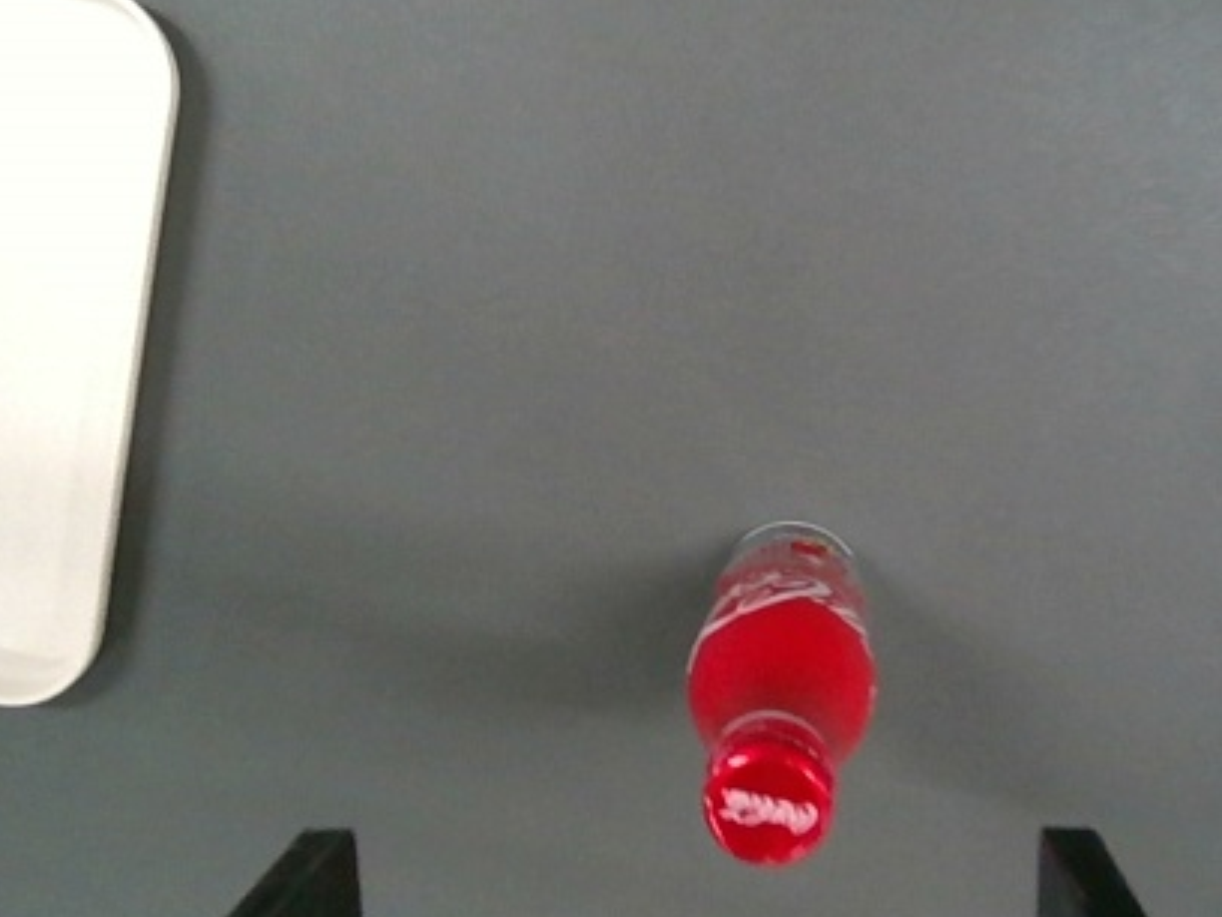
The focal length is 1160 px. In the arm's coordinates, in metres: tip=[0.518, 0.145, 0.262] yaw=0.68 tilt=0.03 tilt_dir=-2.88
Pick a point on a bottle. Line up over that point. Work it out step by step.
Bottle: at (777, 693)
Spot straight below the gripper: (755, 511)
Offset right in the image ≈ 0.009 m
Offset up in the image ≈ -0.020 m
Image right, in the arm's axes = (cos(yaw), sin(yaw)) = (cos(0.68), sin(0.68)) = (0.778, 0.629)
Image up, in the arm's axes = (-sin(yaw), cos(yaw)) = (-0.629, 0.778)
Move = offset right · image right + offset up · image up = 0.009 · (0.778, 0.629) + (-0.020) · (-0.629, 0.778) = (0.020, -0.010) m
Goal = tip + move = (0.518, 0.145) + (0.020, -0.010) = (0.538, 0.135) m
Distance to move = √(0.020² + (-0.010)²) = 0.022 m
Lined up before the move (within 0.02 m)? 0.022 ≥ 0.02, so no
